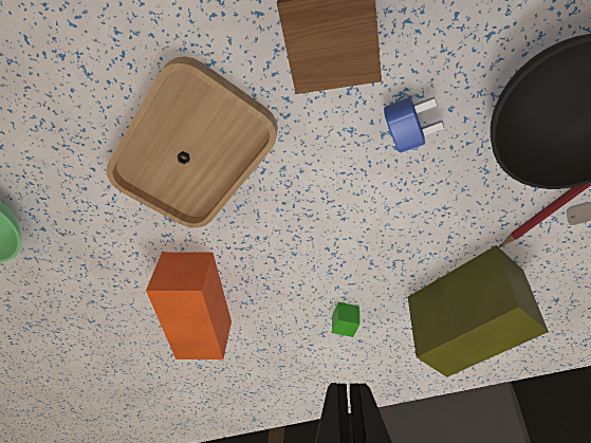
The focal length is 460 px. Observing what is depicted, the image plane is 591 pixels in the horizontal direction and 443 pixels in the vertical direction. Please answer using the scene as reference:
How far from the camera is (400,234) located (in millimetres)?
466

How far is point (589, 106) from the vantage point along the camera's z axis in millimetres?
359

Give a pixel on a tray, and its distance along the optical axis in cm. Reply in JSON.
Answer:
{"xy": [199, 130], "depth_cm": 40.2}

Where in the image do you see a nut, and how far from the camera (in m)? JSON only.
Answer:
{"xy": [183, 160], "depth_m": 0.421}

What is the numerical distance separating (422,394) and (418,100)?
0.465m

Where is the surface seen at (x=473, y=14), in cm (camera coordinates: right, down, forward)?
(12.7, -14.8, 32.7)

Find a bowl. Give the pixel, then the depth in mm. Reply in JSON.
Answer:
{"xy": [574, 111], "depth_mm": 363}

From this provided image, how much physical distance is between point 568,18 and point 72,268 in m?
0.535

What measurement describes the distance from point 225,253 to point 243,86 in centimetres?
19.4

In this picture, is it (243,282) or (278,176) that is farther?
(243,282)

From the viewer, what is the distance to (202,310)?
0.481 metres

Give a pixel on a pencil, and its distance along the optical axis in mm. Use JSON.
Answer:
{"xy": [546, 213], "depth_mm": 425}

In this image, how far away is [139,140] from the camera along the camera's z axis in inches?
16.27

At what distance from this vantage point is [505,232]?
1.488 ft

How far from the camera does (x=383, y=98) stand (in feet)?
1.225

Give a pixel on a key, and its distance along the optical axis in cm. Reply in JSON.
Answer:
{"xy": [589, 210], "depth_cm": 42.5}

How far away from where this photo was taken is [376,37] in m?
0.286

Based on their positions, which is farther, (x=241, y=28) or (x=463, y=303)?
(x=463, y=303)

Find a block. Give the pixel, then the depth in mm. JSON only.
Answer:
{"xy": [474, 313], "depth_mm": 439}

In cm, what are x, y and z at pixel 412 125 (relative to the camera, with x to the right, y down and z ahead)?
(9.2, -7.6, 36.0)

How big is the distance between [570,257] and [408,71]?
275 mm

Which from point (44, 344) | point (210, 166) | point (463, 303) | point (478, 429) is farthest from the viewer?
point (478, 429)

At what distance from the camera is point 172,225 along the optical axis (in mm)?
481
